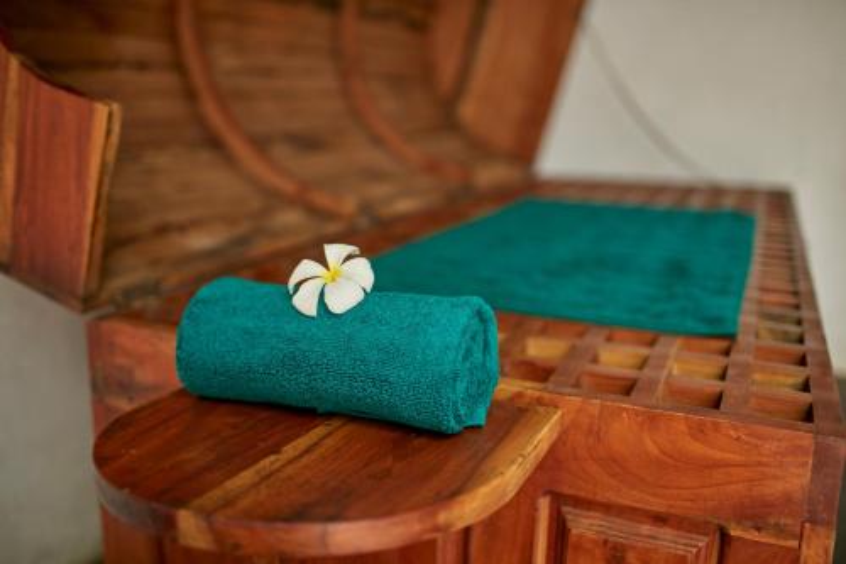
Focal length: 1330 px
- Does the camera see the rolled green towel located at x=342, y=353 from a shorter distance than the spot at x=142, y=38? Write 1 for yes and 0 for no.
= 1
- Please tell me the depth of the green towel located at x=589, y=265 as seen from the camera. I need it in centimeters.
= 183.1
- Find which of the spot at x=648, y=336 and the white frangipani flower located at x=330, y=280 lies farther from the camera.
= spot at x=648, y=336
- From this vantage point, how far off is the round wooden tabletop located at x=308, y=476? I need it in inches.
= 41.7
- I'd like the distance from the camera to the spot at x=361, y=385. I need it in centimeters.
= 113.5
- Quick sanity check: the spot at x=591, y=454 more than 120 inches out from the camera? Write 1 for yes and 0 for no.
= 0
